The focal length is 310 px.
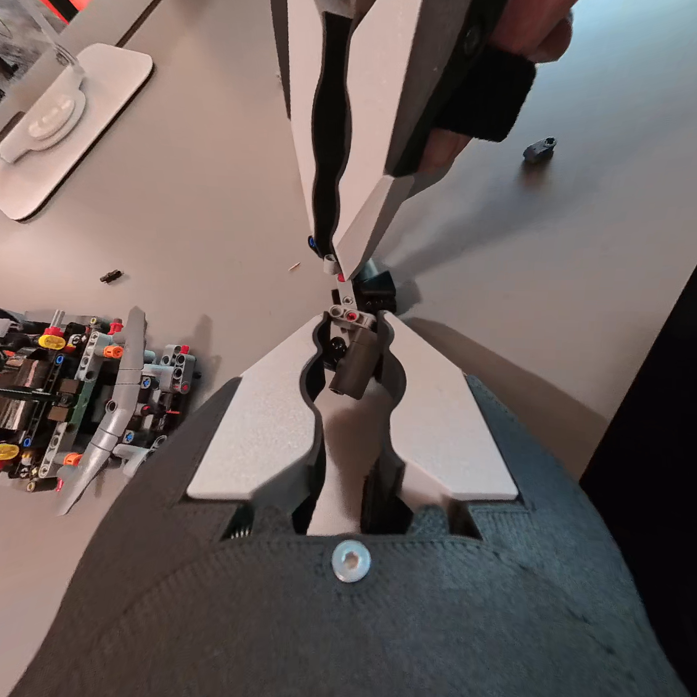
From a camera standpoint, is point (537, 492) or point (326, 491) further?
point (326, 491)

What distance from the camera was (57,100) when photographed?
364 millimetres

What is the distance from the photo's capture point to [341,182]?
12.0 cm

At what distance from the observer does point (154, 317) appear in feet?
0.74

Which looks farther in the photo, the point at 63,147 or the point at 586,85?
the point at 63,147

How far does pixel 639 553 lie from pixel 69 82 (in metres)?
0.64

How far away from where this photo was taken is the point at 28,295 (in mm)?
280

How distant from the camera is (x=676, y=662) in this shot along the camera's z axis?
4.14 inches

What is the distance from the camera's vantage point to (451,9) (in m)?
0.07

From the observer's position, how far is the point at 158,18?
0.36 meters

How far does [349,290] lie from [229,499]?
0.12 metres

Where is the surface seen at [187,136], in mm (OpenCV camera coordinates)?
(-145, -192, 280)

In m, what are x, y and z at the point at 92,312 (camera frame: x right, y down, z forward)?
(-0.203, -0.029, 0.248)

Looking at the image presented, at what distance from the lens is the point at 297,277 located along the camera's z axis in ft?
0.66

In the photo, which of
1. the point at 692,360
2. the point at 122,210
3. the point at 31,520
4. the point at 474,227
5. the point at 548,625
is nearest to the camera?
the point at 548,625

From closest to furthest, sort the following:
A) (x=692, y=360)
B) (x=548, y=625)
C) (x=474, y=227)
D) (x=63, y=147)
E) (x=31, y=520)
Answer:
(x=548, y=625) < (x=692, y=360) < (x=474, y=227) < (x=31, y=520) < (x=63, y=147)

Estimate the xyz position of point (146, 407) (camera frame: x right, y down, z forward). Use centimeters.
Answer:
(-11.9, 3.4, 18.4)

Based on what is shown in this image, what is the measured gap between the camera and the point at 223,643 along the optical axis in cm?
4.2

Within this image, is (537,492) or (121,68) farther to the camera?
(121,68)

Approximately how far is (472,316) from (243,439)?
0.13 meters

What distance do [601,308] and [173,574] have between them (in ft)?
0.60

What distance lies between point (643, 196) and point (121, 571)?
240 mm

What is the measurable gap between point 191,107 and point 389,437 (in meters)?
0.36
